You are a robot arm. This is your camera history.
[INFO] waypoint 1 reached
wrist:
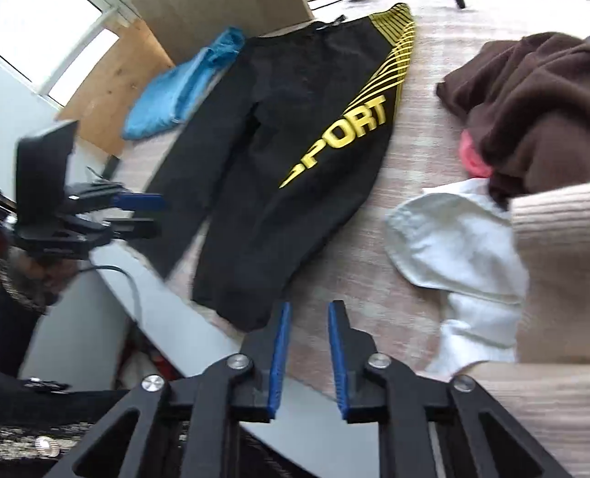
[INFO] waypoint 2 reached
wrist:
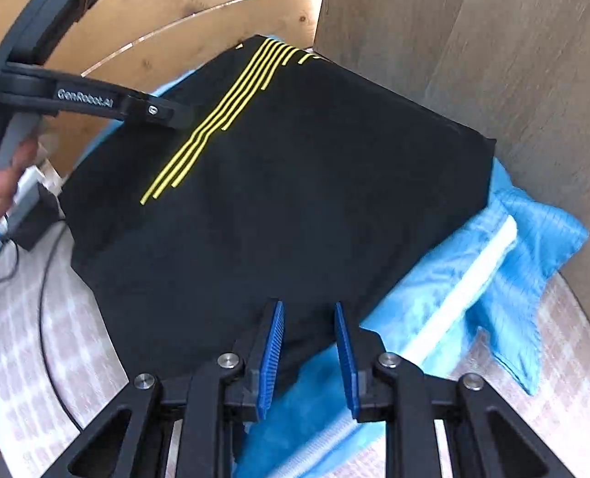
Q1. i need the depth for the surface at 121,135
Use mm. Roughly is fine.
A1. 162 millimeters

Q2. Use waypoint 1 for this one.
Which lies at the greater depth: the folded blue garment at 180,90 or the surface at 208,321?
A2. the folded blue garment at 180,90

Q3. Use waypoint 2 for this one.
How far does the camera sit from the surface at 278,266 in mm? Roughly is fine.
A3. 134 millimeters

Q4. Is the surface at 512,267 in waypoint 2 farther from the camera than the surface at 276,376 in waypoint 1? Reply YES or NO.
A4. YES

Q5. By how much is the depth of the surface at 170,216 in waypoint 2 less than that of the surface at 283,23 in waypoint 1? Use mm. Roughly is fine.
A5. 336 millimeters

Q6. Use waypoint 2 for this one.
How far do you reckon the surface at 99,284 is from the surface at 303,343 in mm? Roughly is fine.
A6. 133 millimeters

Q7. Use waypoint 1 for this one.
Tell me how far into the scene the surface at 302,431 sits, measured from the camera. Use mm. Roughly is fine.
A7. 185 millimeters

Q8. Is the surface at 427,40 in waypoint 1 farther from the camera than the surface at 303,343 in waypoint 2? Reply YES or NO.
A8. YES

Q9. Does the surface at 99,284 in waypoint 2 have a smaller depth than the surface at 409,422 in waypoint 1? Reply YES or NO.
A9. NO

